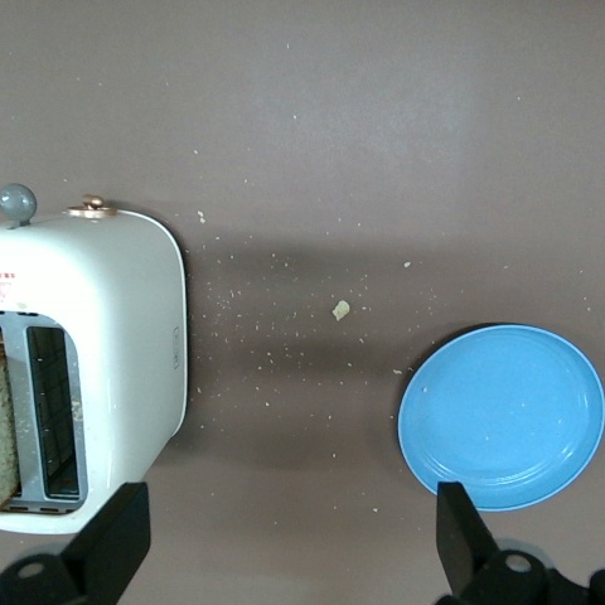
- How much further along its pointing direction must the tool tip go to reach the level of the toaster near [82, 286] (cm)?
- Around 14.7 cm
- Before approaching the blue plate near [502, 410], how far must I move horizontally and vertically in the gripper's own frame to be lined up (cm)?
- 18.5 cm to the right and 6.8 cm down
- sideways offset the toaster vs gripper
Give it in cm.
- 14.2 cm to the left
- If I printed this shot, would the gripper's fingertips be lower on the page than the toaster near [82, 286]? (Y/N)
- Y
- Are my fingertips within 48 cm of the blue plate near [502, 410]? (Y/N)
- Y
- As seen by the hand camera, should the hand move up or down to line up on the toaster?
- Up
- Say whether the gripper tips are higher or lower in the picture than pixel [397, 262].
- Lower
